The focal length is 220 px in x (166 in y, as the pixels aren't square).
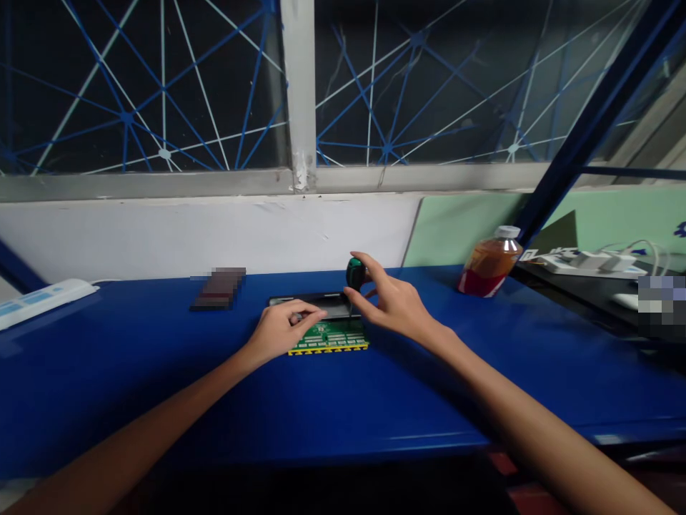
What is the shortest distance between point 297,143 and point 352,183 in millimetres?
176

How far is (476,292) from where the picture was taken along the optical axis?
475mm

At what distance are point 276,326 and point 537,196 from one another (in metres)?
0.61

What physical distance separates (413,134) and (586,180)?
0.47 metres

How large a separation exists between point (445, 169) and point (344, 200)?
30.0 centimetres

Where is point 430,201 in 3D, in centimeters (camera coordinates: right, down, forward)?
(18.0, -15.7, 49.4)

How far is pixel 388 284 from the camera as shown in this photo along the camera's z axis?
0.901 ft

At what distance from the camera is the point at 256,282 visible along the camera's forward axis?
19.12 inches

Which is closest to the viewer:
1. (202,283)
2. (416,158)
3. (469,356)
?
(469,356)

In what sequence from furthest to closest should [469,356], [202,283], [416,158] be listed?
[416,158] → [202,283] → [469,356]

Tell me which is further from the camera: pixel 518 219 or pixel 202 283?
pixel 518 219

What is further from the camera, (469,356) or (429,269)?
(429,269)

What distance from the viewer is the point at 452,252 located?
590mm

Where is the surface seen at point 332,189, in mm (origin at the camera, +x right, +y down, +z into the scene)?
(-28, -219, 536)

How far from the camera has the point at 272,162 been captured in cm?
45.0

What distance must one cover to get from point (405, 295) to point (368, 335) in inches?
5.04

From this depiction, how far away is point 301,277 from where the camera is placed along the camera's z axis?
1.750 ft

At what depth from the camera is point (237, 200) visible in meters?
0.40

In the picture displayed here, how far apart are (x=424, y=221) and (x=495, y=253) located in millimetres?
158

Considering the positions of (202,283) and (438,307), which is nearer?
(202,283)

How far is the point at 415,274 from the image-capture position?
589 millimetres

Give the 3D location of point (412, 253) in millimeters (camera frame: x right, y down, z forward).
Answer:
(165, -13, 578)

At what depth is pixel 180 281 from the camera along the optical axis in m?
0.46
